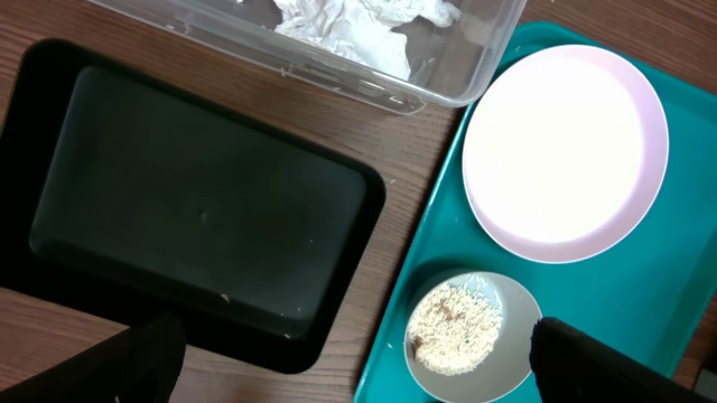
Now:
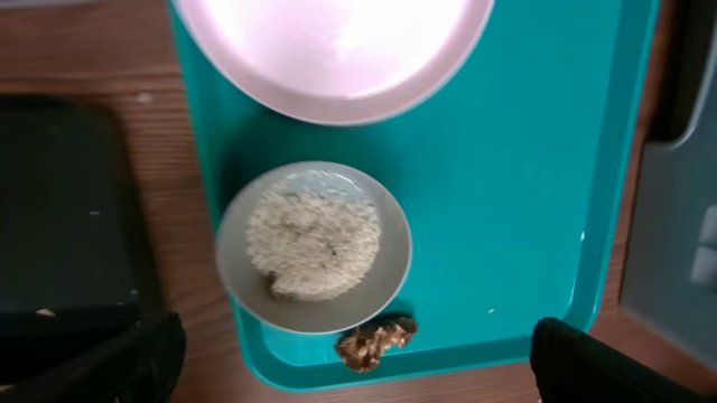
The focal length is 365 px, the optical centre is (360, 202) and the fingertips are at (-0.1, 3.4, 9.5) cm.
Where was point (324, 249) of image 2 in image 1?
[463, 335]
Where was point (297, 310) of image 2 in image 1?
[424, 374]
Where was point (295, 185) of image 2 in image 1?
[460, 281]
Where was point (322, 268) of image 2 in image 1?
[456, 349]
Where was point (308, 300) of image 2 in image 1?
[432, 370]
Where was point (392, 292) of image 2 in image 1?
[496, 396]
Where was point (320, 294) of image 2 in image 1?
[443, 369]
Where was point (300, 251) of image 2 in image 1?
[447, 331]
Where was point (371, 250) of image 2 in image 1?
[487, 349]
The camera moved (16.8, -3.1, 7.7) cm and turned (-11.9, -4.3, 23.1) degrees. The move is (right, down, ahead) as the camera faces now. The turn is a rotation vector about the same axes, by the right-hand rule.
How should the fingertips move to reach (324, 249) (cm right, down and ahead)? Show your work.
In image 1: (463, 335)
Lens distortion: small
Corrected for the turn = (463, 335) rotated by (11.9, 4.3, -23.1) degrees = (517, 204)
Parallax in x = 517 - 324 = 193 px
Pixels from centre = 517 - 360 = 157 px
Depth = (focal length × move right - pixels from centre × move ahead) / parallax = (365 × 16.8 - 157 × 7.7) / 193 = (6132 - 1208.9) / 193 = 4923.1 / 193 = 25.5 cm
Right of the camera = (x - centre x) × depth / focal length = (324 - 360) × 25.5 / 365 = -2.5 cm
Down from the camera = (y - centre y) × depth / focal length = (249 - 202) × 25.5 / 365 = 3.3 cm
From the fingertips = (right, down, depth) - fingertips = (-2.5, 3.3, 25.5) - (-0.1, 3.4, 9.5) = (-2.4, -0.1, 16.0) cm
Would the fingertips close on that exact spot? no
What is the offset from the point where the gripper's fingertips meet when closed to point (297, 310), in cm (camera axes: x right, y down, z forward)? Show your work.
In image 1: (424, 374)
Lens distortion: small
Corrected for the turn = (424, 374) rotated by (11.9, 4.3, -23.1) degrees = (493, 251)
Parallax in x = 493 - 297 = 196 px
Pixels from centre = 493 - 360 = 133 px
Depth = (focal length × move right - pixels from centre × move ahead) / parallax = (365 × 16.8 - 133 × 7.7) / 196 = (6132 - 1024.1) / 196 = 5107.9 / 196 = 26.1 cm
Right of the camera = (x - centre x) × depth / focal length = (297 - 360) × 26.1 / 365 = -4.5 cm
Down from the camera = (y - centre y) × depth / focal length = (310 - 202) × 26.1 / 365 = 7.7 cm
From the fingertips = (right, down, depth) - fingertips = (-4.5, 7.7, 26.1) - (-0.1, 3.4, 9.5) = (-4.4, 4.3, 16.6) cm
Would the fingertips close on that exact spot? no
